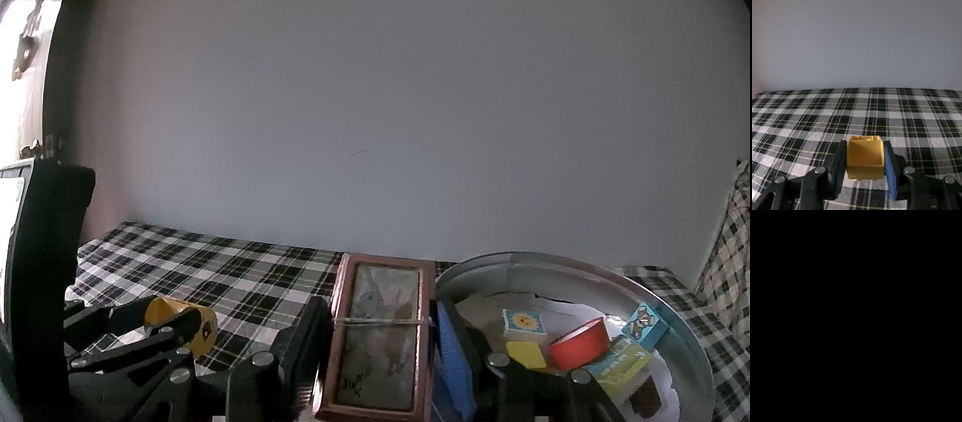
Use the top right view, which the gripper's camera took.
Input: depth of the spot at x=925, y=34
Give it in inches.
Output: 10.5
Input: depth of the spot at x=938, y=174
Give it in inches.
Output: 5.5
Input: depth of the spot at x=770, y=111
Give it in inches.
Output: 12.2
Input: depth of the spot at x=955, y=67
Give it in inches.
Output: 11.5
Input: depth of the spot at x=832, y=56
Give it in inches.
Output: 13.2
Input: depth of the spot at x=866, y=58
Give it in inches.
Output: 12.8
